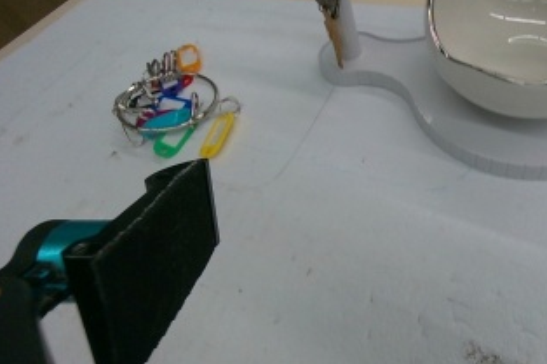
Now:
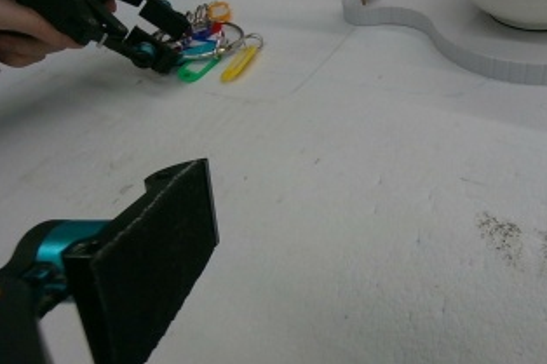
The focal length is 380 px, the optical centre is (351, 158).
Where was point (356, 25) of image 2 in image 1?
[334, 84]
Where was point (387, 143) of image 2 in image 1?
[375, 251]
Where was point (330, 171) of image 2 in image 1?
[322, 285]
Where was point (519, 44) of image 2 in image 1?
[500, 134]
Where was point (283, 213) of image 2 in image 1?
[281, 337]
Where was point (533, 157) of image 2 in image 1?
[514, 273]
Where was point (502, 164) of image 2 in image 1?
[485, 281]
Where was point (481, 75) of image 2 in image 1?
[463, 163]
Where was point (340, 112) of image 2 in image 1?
[326, 207]
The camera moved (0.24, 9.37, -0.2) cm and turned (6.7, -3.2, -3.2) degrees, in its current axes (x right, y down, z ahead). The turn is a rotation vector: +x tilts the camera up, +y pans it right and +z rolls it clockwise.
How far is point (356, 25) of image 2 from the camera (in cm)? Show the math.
In image 1: (334, 84)
Lens distortion: small
Without the rotation = (334, 84) rotated by (-6.7, 3.2, 3.2) degrees = (358, 129)
Shift in y = 129 − 25 = 104 px
Pixels from centre = 129 − 158 = -29 px
Depth = (focal length × move down − pixels from centre × move ahead) ÷ shift = (380 × 9.37 − (-29) × (-0.2)) ÷ 104 = (3560.6 − 5.8) ÷ 104 = 3554.8 ÷ 104 = 34.2 cm
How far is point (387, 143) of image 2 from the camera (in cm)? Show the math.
In image 1: (375, 251)
Lens distortion: small
Without the rotation = (375, 251) rotated by (-6.7, 3.2, 3.2) degrees = (391, 302)
Shift in y = 302 − 143 = 159 px
Pixels from centre = 302 − 158 = 144 px
Depth = (focal length × move down − pixels from centre × move ahead) ÷ shift = (380 × 9.37 − 144 × (-0.2)) ÷ 159 = (3560.6 − (-28.8)) ÷ 159 = 3589.4 ÷ 159 = 22.6 cm
